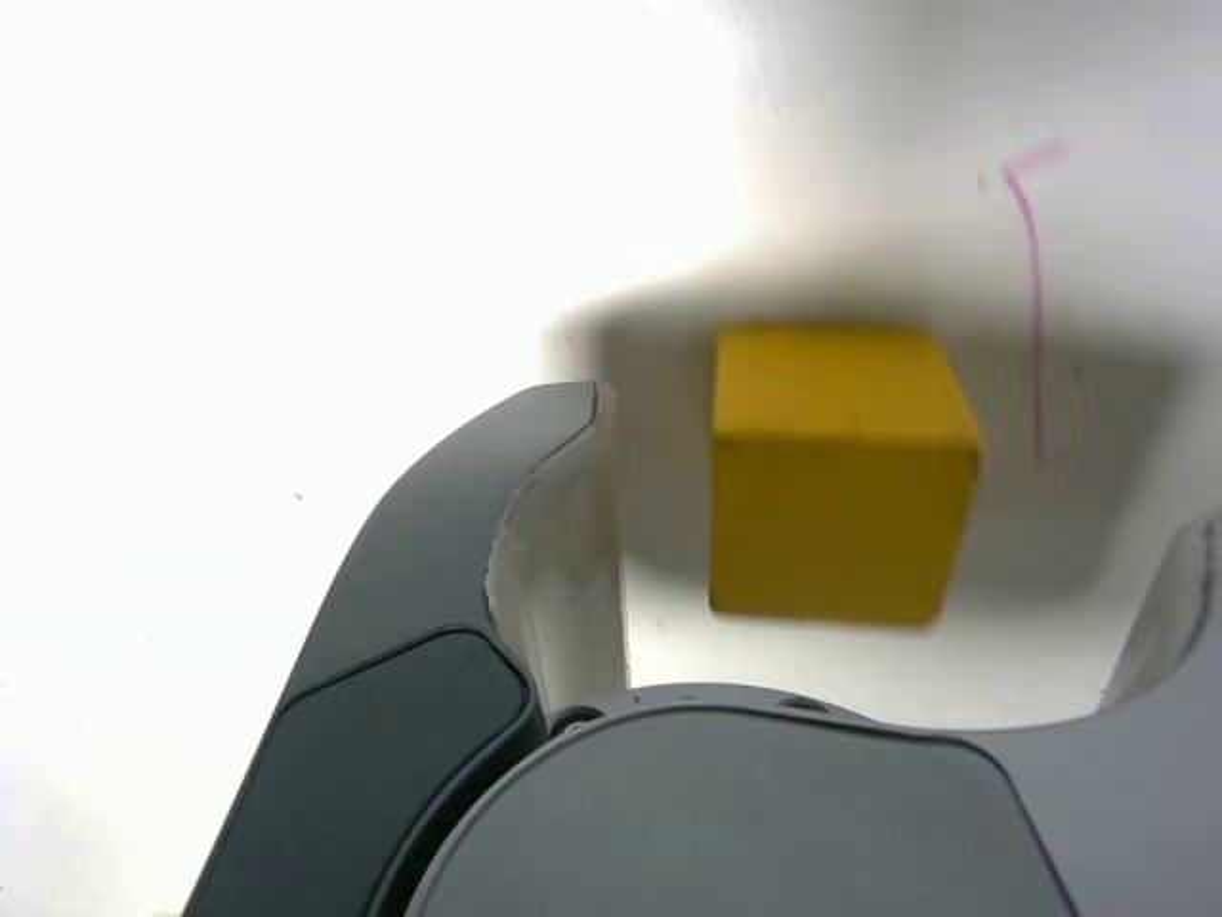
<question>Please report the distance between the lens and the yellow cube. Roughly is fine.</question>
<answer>11 cm</answer>
